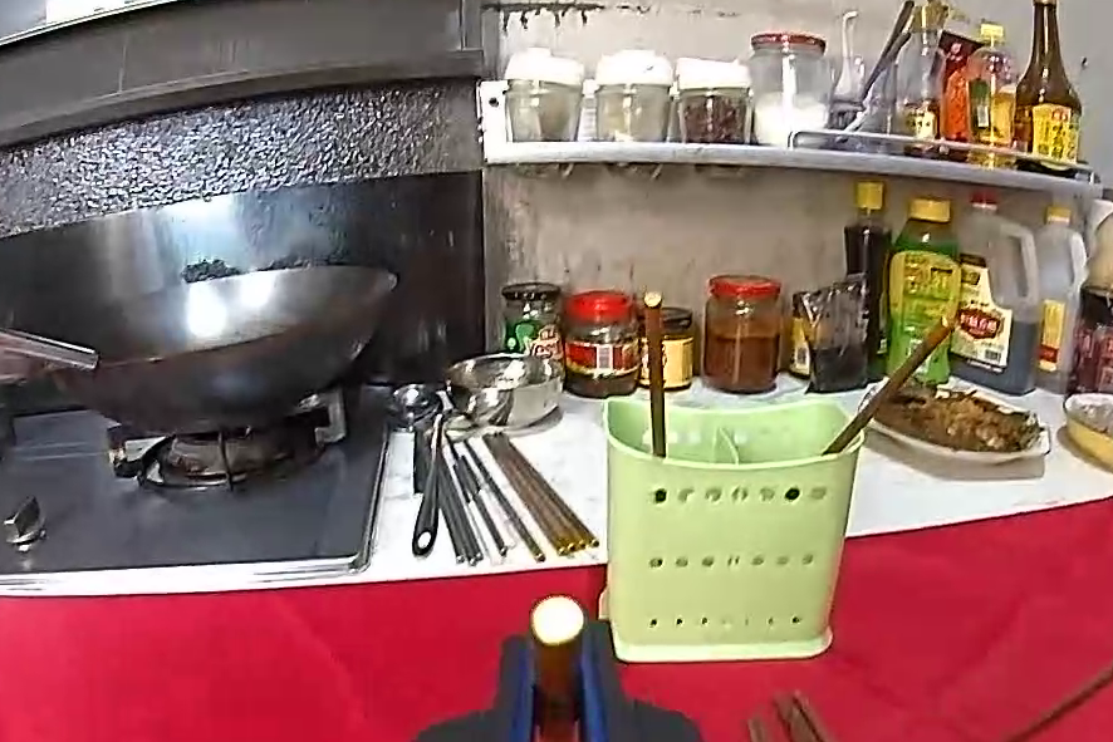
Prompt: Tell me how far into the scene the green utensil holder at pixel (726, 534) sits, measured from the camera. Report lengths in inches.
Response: Roughly 16.1 in.

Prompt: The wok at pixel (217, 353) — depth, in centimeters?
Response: 53.1 cm, roughly.

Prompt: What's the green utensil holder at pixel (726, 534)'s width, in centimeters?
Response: Around 13.4 cm, I'd say.

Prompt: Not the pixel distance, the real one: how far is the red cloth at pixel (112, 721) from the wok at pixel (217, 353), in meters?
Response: It's about 0.276 m.

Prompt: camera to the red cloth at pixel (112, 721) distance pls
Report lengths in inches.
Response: 15.0 in from the camera.

